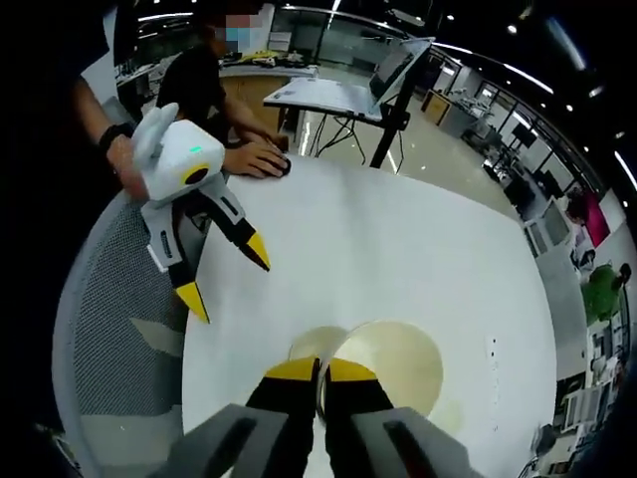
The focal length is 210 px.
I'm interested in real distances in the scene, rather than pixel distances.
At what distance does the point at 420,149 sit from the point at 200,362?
2931mm

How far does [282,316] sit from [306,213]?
201 millimetres

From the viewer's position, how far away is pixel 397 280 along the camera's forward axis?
0.363 m

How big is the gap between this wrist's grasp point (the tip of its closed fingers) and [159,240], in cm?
17.8

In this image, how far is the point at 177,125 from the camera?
4.52 inches

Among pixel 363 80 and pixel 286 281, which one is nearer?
pixel 286 281

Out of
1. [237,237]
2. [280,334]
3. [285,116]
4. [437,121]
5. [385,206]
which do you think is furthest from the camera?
[437,121]

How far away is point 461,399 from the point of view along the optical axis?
0.260 m

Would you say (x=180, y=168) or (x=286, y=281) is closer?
(x=180, y=168)

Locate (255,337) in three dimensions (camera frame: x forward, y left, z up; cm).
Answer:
(26.9, 9.1, -11.7)

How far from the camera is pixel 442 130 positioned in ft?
10.234

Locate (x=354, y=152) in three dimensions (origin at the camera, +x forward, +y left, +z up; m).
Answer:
(1.871, -0.344, 0.999)

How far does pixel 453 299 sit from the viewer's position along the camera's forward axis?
0.370 meters

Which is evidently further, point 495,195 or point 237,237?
point 495,195

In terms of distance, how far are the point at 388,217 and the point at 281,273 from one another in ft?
0.875

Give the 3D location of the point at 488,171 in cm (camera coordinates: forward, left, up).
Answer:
(271.3, -312.4, 153.1)

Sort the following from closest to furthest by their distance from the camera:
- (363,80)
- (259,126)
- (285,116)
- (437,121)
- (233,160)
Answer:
1. (233,160)
2. (259,126)
3. (285,116)
4. (437,121)
5. (363,80)

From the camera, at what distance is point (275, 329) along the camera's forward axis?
28.1 cm

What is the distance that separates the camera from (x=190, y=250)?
0.304m

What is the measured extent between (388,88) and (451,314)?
478 millimetres

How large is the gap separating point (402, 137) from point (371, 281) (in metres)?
2.730

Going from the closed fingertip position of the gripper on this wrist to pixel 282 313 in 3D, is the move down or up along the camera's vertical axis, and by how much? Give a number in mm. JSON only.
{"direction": "down", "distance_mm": 31}

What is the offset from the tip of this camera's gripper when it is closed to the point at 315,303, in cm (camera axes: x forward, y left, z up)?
(18.5, 1.9, -2.0)

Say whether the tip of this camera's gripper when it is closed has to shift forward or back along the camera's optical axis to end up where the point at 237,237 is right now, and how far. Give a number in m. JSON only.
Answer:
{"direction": "forward", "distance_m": 0.100}

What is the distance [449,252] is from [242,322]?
463 millimetres

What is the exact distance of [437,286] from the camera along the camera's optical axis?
37.6 cm

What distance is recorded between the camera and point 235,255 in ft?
1.065
